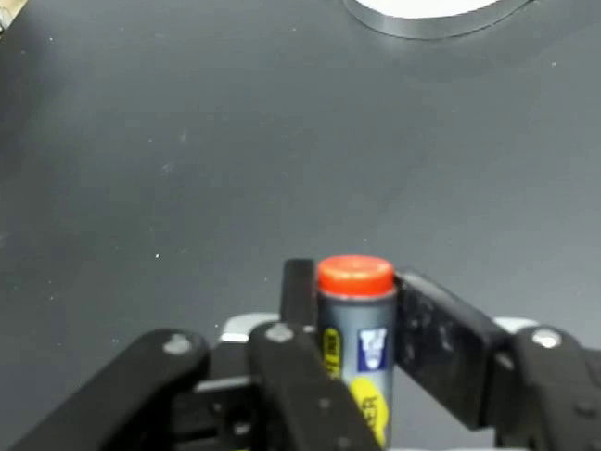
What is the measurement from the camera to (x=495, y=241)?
0.377 metres

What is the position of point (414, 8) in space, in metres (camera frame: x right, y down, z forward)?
(0.073, -0.141, 0.454)

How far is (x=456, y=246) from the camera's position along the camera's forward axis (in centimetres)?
37.9

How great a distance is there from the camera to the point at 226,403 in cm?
11.4

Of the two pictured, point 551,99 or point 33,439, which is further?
point 551,99

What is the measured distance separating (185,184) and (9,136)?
16.1cm

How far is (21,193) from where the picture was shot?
463 mm

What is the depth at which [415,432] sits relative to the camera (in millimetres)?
135

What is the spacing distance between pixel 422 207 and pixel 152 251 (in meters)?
0.164

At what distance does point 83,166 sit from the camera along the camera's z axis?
465mm

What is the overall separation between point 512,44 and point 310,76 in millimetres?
129

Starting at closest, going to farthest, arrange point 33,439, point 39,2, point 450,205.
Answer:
point 33,439 → point 450,205 → point 39,2

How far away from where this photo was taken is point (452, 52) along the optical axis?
1.483 feet

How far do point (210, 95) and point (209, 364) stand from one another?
0.381 metres

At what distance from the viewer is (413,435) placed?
0.442 ft

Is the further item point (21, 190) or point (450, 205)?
point (21, 190)

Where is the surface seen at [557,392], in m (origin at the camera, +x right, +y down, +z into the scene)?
(0.038, 0.025, 0.105)

